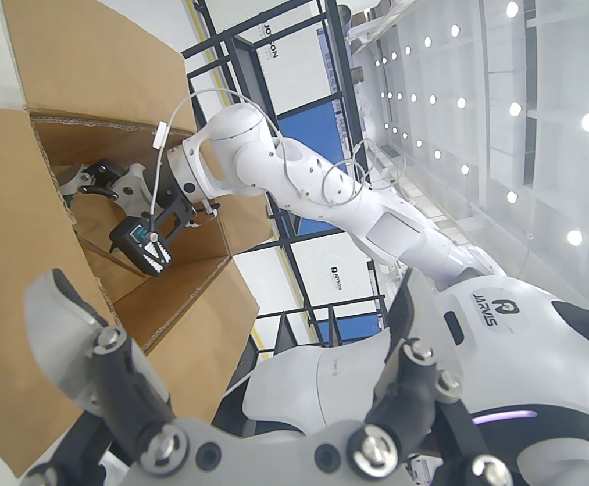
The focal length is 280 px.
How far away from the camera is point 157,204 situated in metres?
0.35

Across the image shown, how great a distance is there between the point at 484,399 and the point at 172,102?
595mm

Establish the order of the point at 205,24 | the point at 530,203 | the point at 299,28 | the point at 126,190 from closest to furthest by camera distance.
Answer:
1. the point at 126,190
2. the point at 299,28
3. the point at 205,24
4. the point at 530,203

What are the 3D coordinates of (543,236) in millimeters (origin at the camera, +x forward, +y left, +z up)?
(4255, -3686, 102)

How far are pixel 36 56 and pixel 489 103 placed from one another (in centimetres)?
572.7

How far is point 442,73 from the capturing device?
512.2 cm

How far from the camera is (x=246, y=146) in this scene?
326 mm

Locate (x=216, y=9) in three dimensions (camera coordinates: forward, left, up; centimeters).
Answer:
(256.8, 72.5, 218.0)

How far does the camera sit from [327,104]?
9.596ft

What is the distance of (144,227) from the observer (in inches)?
11.05

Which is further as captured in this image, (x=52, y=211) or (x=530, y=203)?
(x=530, y=203)

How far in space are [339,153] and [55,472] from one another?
10.853 feet

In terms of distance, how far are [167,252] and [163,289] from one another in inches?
5.13

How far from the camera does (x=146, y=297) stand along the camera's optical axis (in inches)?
15.64

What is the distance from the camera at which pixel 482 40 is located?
421.2 centimetres

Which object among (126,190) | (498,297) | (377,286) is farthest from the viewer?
(377,286)

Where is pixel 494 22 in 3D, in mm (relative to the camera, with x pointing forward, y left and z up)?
(3945, -2767, 3048)

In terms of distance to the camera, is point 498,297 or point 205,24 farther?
point 205,24

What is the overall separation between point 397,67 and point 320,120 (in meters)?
3.90

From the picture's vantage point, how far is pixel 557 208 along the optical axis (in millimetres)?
3993

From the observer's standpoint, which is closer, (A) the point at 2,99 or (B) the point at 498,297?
(A) the point at 2,99

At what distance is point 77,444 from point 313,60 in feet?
10.64

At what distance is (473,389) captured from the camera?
0.37 meters
